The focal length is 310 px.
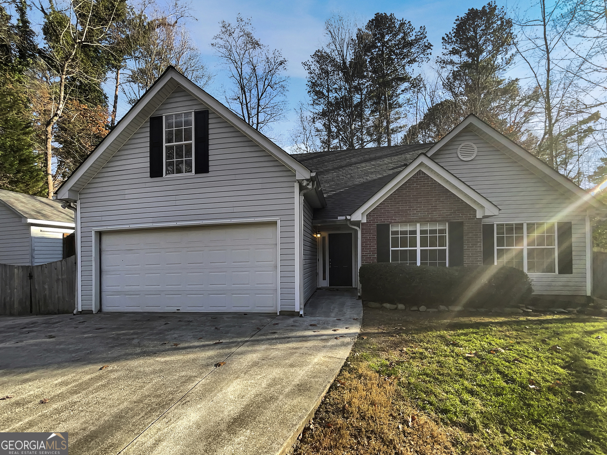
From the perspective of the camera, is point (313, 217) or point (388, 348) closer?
point (388, 348)

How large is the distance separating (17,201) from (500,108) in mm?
26399

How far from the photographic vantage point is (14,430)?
10.3 feet

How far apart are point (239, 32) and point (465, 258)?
887 inches

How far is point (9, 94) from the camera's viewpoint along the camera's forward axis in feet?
57.1

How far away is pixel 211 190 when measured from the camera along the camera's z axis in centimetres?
852

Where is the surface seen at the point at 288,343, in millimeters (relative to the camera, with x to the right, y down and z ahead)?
(-279, 2131, 5723)

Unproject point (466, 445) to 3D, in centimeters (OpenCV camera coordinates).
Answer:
(152, 204, 290)

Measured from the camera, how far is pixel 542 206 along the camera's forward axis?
9.80 metres

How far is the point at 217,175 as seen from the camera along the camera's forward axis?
27.9 ft

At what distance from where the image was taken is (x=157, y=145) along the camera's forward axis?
8836 millimetres

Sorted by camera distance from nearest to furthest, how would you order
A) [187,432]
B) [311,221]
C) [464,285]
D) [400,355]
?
[187,432]
[400,355]
[464,285]
[311,221]

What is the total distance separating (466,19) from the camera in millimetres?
21984

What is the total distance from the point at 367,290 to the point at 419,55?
21.1m

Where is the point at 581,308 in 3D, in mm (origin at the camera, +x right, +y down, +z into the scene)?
(7601, 2224, 8500)

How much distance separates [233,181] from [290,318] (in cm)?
392

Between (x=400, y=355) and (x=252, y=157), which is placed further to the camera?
(x=252, y=157)

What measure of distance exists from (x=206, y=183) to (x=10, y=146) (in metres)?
16.2

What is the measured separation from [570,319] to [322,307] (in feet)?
19.8

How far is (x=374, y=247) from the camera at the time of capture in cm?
974

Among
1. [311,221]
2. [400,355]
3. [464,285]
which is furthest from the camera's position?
[311,221]

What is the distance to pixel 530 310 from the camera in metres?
8.22

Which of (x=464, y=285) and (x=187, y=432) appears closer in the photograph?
(x=187, y=432)
